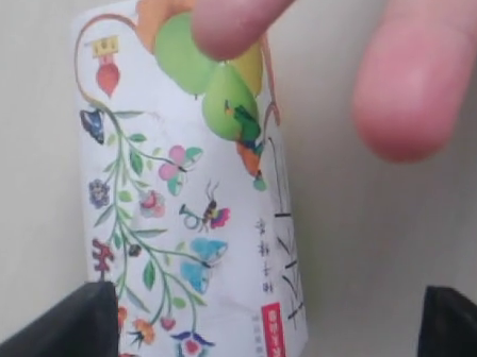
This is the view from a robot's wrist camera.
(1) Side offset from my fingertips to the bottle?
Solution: left by 0.8 inches
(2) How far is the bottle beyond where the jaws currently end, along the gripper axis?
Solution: 1.2 inches
